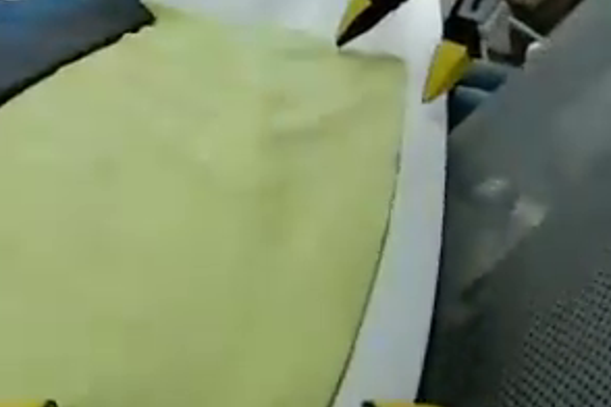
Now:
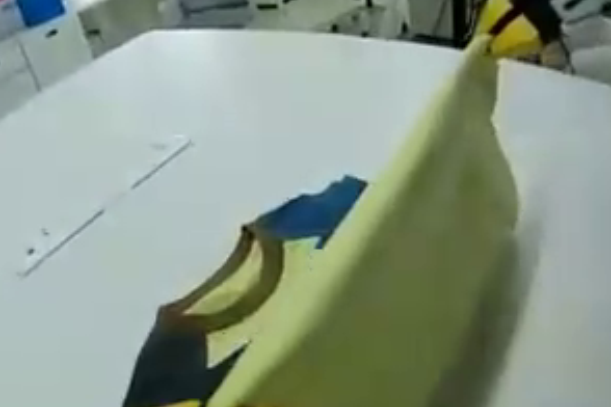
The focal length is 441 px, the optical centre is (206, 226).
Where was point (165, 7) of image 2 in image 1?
out of view
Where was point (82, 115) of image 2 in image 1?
out of view
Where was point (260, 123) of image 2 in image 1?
out of view
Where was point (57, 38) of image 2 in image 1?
out of view
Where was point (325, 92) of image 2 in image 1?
out of view
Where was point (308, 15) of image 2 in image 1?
out of view
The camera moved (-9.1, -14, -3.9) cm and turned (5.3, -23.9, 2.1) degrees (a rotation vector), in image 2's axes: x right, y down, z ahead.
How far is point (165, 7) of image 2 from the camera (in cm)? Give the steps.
In image 1: out of view, so can't triangulate
Estimated depth ≈ 266.4 cm
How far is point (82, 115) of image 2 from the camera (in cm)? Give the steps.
In image 1: out of view, so can't triangulate
Estimated depth ≈ 82.2 cm
